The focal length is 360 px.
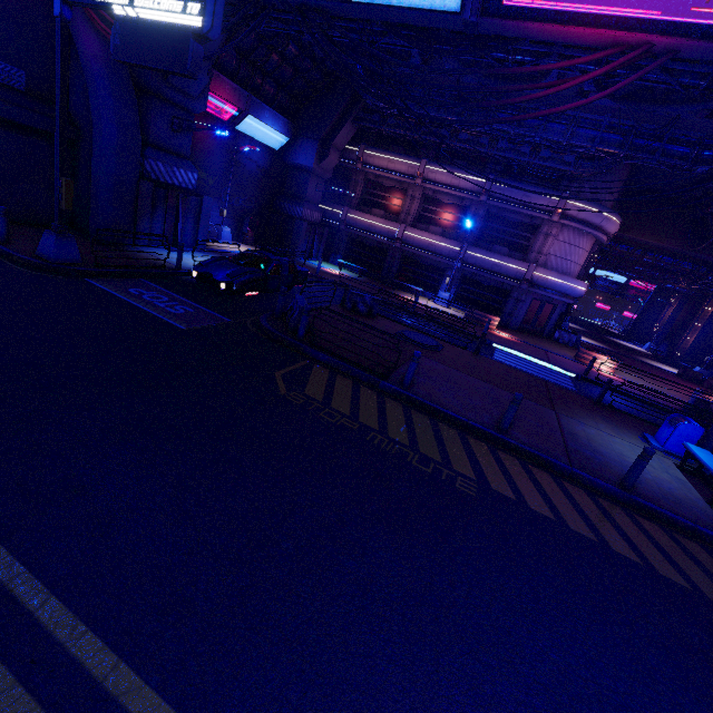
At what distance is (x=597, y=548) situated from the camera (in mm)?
6223

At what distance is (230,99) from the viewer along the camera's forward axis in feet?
66.0

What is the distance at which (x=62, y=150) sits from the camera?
402 inches

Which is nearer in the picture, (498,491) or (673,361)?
(498,491)

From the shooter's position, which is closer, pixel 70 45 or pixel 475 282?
pixel 70 45

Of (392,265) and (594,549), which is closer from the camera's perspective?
(594,549)

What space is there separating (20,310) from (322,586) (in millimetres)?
8878

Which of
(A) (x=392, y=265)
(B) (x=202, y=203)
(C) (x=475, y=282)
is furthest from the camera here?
(A) (x=392, y=265)

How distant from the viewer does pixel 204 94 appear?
1647cm

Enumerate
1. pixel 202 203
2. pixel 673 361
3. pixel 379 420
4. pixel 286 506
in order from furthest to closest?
1. pixel 673 361
2. pixel 202 203
3. pixel 379 420
4. pixel 286 506

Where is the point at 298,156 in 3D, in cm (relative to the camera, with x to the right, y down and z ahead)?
(-426, -1458, 2598)

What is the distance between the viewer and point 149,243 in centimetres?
1648

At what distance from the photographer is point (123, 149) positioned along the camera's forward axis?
45.3ft

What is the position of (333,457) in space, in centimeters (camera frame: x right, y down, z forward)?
(-41, 181, 640)

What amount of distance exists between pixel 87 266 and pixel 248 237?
15.8 metres

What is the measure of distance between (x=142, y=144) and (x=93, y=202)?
3.59 meters

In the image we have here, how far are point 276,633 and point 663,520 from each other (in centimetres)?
859

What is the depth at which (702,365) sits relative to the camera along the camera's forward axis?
1334 inches

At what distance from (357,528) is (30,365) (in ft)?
20.6

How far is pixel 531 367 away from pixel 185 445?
1676 centimetres

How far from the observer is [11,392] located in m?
5.52

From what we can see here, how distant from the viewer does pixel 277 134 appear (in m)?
24.7

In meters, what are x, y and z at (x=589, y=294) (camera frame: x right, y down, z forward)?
(47.59, -12.61, 72.69)
